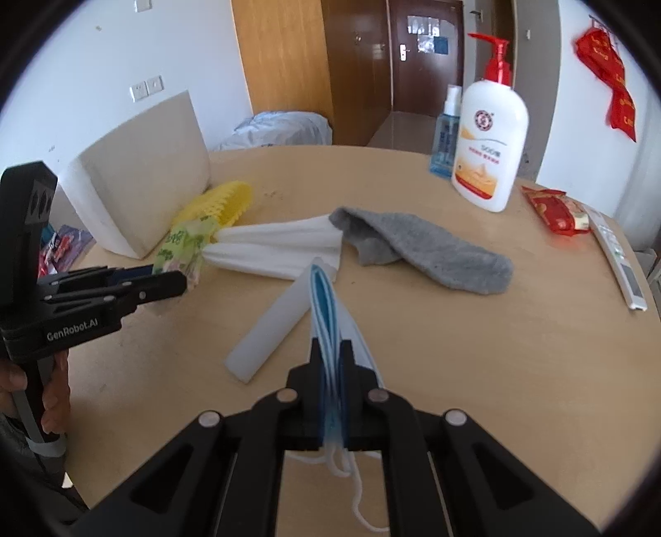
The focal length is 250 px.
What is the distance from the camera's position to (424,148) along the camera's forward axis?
6.882 feet

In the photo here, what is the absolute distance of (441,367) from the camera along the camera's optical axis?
0.15 metres

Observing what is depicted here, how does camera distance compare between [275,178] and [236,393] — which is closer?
[236,393]

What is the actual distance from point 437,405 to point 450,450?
0.288 feet

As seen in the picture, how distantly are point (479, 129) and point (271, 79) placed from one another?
1.58 metres

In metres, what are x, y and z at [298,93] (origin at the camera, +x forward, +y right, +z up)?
(1.231, -0.202, 1.154)

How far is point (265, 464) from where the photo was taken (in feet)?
0.16

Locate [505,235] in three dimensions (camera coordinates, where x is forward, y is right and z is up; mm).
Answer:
(217, 182, 48)

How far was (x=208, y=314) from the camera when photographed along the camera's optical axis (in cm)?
19.0

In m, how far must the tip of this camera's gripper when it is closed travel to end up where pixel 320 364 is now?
0.03

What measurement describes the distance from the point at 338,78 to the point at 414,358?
67.05 inches

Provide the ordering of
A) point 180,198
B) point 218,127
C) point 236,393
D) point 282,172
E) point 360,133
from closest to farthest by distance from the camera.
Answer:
point 236,393
point 180,198
point 282,172
point 218,127
point 360,133

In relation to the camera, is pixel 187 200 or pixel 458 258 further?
pixel 187 200

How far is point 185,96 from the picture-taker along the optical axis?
0.22 meters

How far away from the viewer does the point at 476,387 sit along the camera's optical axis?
0.13 m

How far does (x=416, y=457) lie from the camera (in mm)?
50

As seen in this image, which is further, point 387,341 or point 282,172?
point 282,172

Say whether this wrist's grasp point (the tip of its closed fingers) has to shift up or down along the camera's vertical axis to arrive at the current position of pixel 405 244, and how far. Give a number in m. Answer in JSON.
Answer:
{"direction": "up", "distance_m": 0.065}

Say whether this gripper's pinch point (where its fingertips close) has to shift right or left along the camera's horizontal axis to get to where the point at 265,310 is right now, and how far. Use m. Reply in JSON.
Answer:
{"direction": "left", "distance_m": 0.052}

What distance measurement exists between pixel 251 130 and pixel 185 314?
4.793 feet

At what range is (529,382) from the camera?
0.13m

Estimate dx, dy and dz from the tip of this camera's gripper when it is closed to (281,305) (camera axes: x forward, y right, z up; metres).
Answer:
(0.051, -0.037, 0.019)

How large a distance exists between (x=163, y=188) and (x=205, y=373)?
239 mm

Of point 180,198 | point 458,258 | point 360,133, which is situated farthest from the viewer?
point 360,133

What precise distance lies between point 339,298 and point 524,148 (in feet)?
5.88

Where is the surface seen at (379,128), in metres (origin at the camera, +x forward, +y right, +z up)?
(2.519, 0.558, 1.775)

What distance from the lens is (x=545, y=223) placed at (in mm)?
225
